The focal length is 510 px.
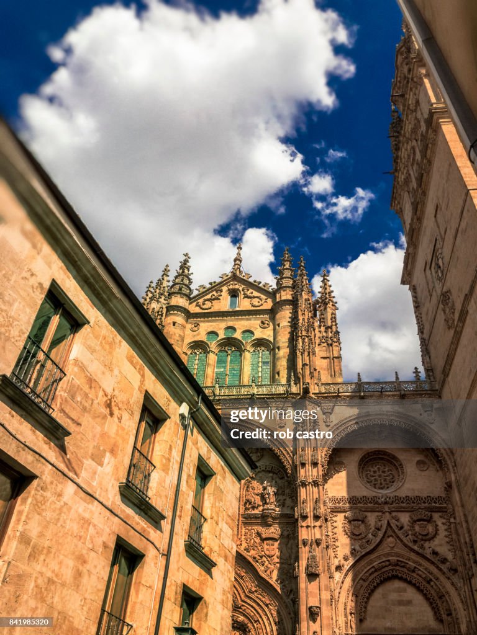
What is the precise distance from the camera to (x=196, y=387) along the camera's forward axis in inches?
466

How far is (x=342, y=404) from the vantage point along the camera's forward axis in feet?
75.9

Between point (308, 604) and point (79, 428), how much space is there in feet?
46.1

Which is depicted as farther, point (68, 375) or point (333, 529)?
point (333, 529)

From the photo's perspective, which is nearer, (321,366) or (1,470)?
(1,470)

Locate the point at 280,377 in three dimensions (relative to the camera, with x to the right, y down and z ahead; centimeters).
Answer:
(216, 312, 2620)

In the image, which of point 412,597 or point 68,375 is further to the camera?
point 412,597

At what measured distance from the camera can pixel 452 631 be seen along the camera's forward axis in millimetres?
18188

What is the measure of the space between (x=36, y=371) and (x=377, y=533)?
17.6 m

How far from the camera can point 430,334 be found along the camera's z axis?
2461cm

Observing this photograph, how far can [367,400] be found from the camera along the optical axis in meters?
23.2

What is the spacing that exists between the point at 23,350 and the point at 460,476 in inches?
741

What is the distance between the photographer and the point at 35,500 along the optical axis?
21.0 feet

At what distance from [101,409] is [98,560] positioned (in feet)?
7.36

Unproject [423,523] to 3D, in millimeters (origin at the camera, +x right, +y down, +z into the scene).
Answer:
(7417, 8289, 20391)

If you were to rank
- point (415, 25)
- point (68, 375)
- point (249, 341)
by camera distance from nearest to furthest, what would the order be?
1. point (415, 25)
2. point (68, 375)
3. point (249, 341)

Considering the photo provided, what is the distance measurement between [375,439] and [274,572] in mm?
7272

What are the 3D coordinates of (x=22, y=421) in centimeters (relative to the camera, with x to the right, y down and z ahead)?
(-274, 133, 644)

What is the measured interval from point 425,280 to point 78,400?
2111 centimetres

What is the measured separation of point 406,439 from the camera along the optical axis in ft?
75.2

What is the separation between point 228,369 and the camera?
91.7 ft

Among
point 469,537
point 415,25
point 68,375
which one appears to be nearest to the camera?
point 415,25

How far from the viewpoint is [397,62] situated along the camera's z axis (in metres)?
27.0
